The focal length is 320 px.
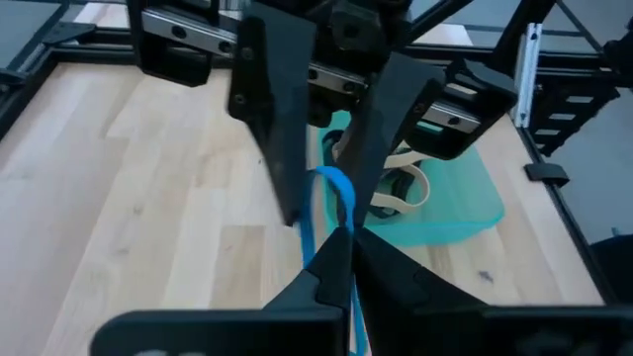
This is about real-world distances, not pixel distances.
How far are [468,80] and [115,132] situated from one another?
445 mm

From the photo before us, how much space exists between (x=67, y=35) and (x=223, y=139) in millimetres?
330

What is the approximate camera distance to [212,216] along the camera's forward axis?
36.9cm

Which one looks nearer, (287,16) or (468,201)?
(287,16)

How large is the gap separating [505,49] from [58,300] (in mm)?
670

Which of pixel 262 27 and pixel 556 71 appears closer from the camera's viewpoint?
pixel 262 27

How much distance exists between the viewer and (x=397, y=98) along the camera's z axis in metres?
0.134

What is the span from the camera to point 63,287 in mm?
314

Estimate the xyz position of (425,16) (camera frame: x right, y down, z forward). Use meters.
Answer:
(0.155, -0.240, 0.463)

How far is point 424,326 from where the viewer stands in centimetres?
5.1

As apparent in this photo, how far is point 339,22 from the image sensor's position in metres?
0.142

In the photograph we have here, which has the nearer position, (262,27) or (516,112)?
(262,27)

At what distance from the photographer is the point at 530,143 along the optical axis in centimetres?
47.1

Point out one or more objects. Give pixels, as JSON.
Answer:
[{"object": "blue rubber band", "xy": [343, 185]}]

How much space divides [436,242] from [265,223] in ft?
0.644

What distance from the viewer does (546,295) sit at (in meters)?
0.343

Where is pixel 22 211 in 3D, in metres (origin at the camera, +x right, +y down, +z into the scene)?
(-0.333, 0.033, 0.356)

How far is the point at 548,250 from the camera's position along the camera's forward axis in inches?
14.72
